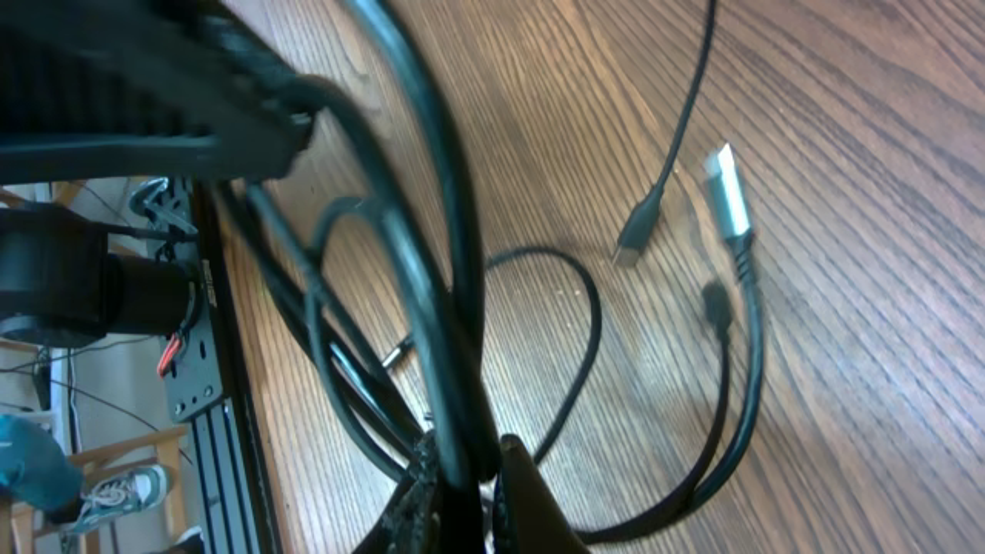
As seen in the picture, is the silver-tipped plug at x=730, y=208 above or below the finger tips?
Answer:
above
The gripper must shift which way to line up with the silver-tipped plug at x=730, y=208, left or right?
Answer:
right
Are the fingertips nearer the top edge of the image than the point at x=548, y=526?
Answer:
yes
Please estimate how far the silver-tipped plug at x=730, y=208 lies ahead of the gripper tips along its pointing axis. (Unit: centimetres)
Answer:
18.2
